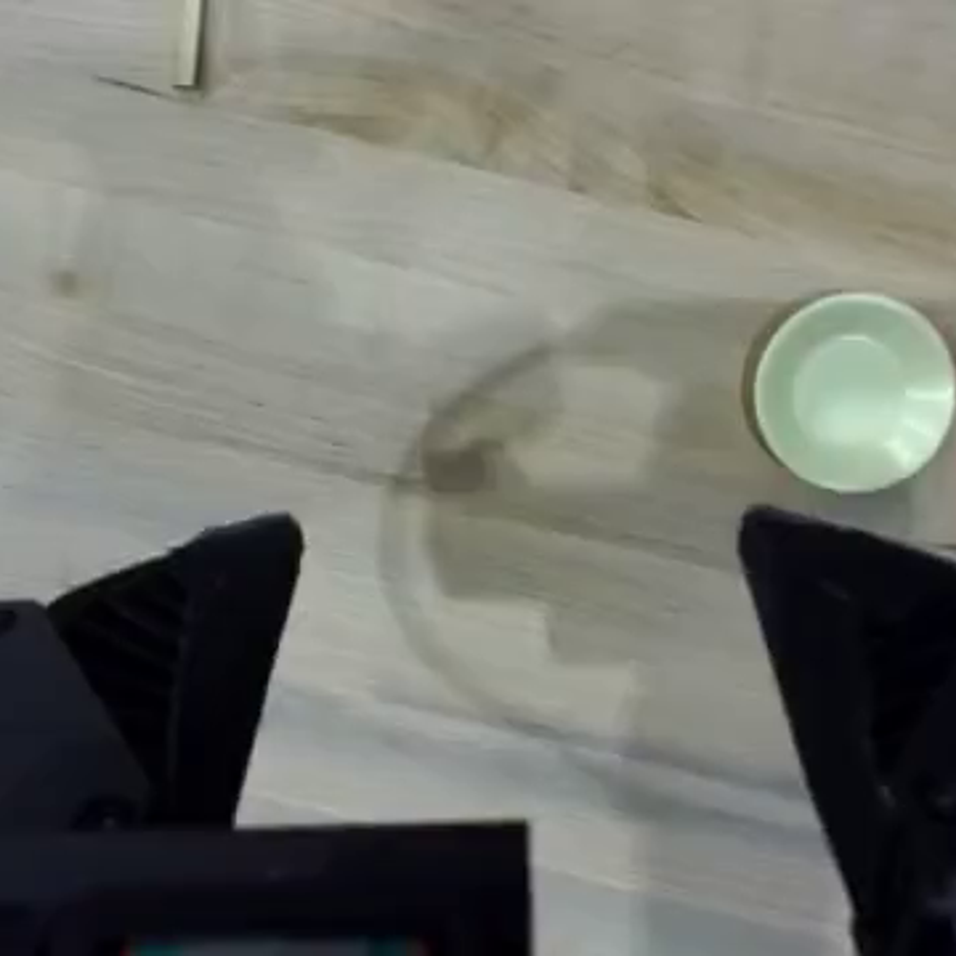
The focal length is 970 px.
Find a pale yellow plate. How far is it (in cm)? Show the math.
Position in the image: (853, 391)
Edge pixels: (851, 293), (851, 492)
Size in the image = 492 - 293 = 199 px
Real size ≈ 7.9 cm
Depth = focal length * real size / size in the image = 970 * 7.9 / 199 = 38.5 cm
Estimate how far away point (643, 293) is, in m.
0.397
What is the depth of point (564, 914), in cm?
42.3
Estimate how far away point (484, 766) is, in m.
0.418
